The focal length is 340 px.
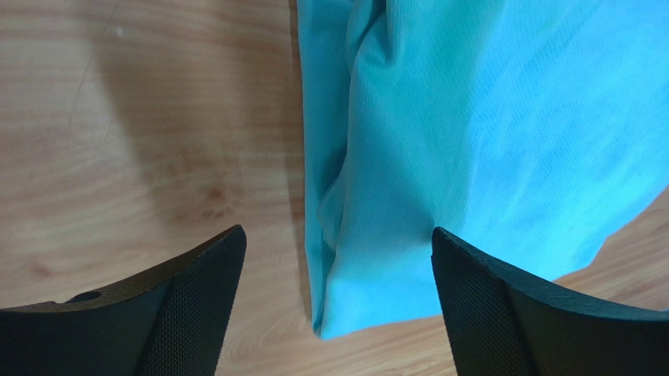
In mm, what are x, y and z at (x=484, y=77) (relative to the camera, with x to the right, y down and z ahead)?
(64, -50, 149)

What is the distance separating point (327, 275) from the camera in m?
0.184

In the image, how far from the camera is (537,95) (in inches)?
6.51

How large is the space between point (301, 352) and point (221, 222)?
0.121 meters

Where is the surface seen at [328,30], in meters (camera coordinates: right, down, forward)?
(-0.004, -0.064, 0.133)

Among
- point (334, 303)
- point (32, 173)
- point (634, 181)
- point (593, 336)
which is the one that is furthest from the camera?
point (634, 181)

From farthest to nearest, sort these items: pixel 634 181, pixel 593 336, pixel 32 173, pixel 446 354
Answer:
1. pixel 446 354
2. pixel 634 181
3. pixel 32 173
4. pixel 593 336

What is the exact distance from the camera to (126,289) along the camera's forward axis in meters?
0.079

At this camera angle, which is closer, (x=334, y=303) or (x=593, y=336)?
(x=593, y=336)

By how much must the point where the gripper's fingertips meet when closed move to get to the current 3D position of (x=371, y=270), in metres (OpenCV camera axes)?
(0.017, 0.021, 0.023)

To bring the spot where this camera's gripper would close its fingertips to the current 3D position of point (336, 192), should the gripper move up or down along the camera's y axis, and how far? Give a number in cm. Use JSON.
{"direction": "up", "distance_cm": 1.8}

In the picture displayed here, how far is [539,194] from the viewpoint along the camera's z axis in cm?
19.7

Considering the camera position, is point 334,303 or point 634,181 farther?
point 634,181

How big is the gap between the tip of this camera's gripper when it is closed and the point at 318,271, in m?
0.050

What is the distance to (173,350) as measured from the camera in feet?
0.278

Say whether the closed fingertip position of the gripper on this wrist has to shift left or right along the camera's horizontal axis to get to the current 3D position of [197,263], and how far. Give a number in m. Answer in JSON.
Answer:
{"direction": "left", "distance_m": 0.041}

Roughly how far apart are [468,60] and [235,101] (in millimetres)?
97

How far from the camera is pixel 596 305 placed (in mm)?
69

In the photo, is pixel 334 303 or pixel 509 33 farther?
pixel 334 303

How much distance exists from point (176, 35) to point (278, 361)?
0.659 ft

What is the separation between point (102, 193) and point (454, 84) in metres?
0.152

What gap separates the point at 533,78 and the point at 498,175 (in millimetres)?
51

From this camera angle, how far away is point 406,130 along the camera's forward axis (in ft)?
0.459

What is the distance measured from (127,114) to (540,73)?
180 millimetres

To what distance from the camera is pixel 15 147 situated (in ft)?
0.394

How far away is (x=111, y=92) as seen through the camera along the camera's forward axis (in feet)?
0.400

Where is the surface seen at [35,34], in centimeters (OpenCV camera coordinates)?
(-9.7, -5.0, 10.8)
